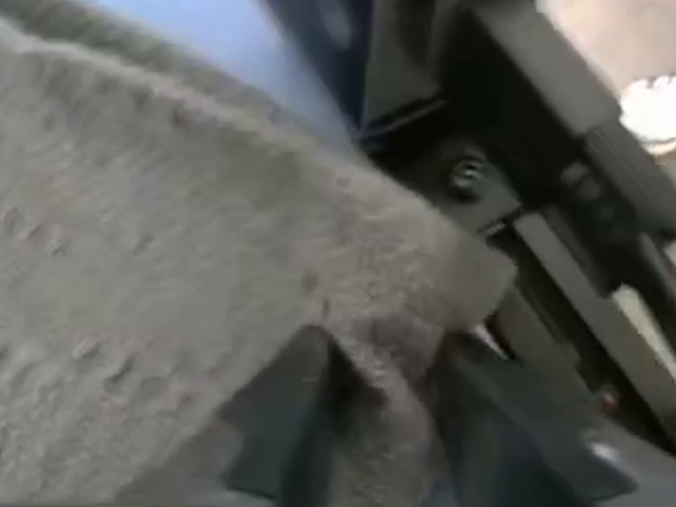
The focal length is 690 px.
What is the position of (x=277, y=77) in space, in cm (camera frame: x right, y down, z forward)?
(-1.1, -3.1, 11.8)

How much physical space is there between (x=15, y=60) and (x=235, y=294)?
0.059m

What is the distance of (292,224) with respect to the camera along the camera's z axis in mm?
107

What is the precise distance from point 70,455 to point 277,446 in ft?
0.155

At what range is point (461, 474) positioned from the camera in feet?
0.310

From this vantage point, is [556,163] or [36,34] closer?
[556,163]

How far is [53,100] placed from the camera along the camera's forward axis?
0.383ft

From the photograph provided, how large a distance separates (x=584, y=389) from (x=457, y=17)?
0.172 feet

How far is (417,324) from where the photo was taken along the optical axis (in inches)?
3.90

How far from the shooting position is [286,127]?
11.0 centimetres

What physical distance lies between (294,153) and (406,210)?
0.068ft

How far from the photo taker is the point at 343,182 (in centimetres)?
10.4

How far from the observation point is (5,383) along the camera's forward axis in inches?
4.06

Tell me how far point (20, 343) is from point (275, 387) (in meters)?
0.047

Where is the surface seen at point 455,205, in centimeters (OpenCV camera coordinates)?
(1.7, -0.7, 10.2)

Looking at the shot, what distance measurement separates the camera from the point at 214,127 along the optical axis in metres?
0.111

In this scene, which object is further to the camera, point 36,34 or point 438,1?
point 36,34

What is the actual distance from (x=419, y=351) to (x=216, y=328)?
0.031 metres

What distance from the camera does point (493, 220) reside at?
0.328 feet

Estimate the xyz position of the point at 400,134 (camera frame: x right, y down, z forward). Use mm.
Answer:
(9, -18, 103)
